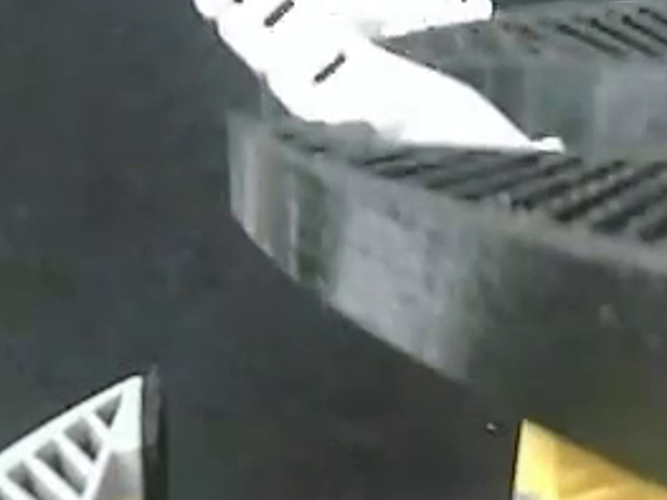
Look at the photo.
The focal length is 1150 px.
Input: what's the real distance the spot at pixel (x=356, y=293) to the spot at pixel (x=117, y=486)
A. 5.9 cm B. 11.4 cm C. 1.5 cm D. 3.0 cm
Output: D
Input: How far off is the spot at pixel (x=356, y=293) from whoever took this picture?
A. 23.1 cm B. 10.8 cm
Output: B
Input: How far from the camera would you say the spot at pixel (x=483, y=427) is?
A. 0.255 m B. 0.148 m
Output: A
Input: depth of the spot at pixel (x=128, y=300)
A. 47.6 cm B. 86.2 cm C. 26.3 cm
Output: C
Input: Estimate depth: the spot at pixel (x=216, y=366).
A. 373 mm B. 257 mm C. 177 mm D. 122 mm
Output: B
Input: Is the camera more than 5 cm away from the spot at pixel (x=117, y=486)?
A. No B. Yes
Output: B
